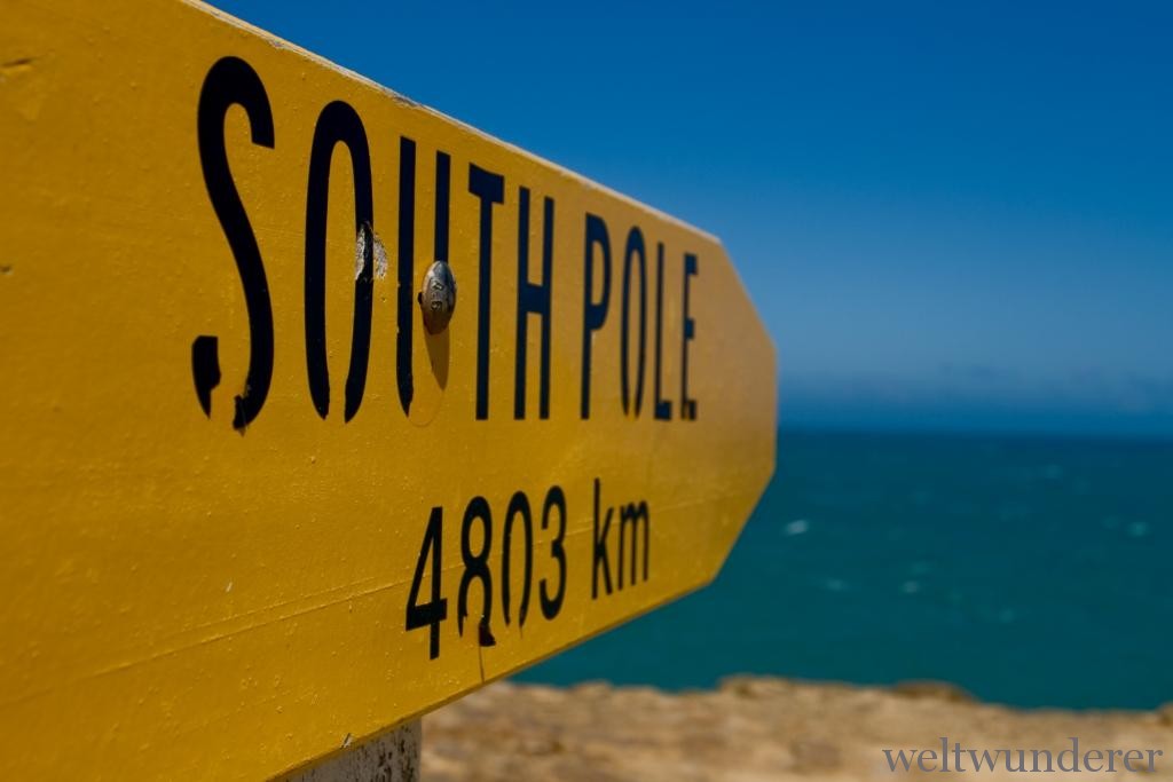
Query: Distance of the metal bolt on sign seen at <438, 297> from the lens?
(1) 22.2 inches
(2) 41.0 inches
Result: 1
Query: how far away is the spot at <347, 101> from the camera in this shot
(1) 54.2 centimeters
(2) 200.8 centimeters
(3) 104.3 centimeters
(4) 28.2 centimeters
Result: 1
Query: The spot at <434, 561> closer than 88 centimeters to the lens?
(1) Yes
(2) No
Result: 1
